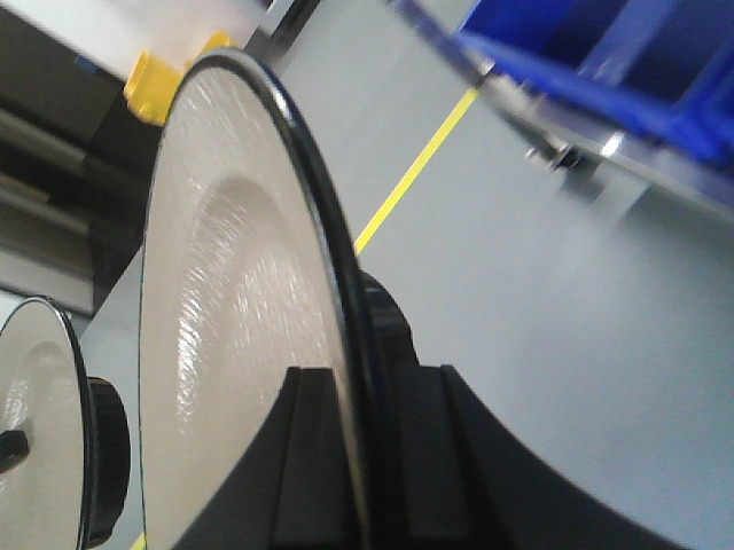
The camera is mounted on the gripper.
Q: How far is point column 491, row 335 from where the picture was taken, in inches?
A: roughly 54.8 inches
Q: Camera distance of point column 349, row 495, in inches?
A: roughly 3.2 inches
Q: Give me the range from the camera to point column 279, row 429. In inches, please.
A: roughly 3.5 inches
